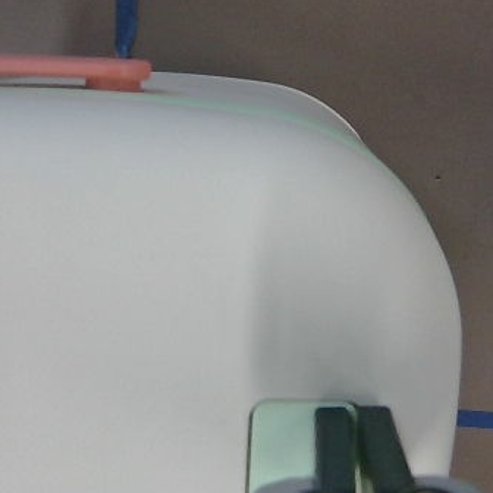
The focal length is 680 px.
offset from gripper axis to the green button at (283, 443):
left: 1.6 centimetres, then up: 0.3 centimetres
